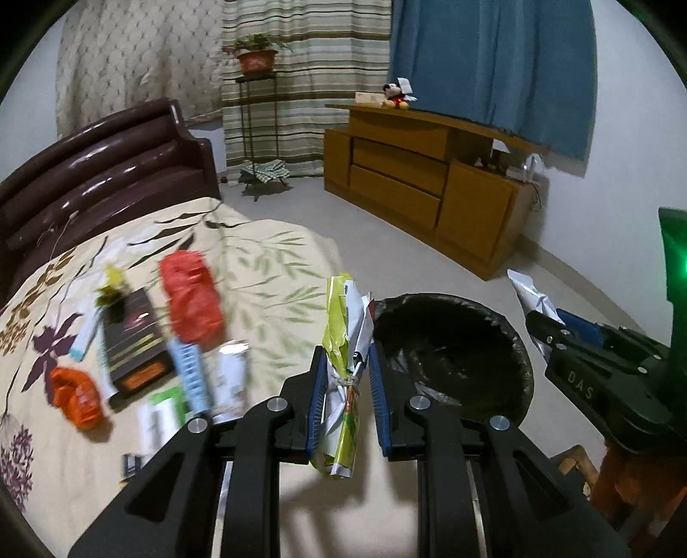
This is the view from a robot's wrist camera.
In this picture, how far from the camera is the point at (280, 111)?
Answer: 1.697 m.
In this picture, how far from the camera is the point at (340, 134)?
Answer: 1.483 m.
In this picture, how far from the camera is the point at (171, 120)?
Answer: 1.445 m.
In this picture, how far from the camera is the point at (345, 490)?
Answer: 0.107 m.
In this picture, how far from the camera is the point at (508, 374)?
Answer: 0.298 m.
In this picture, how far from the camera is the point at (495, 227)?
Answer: 1.003 m.
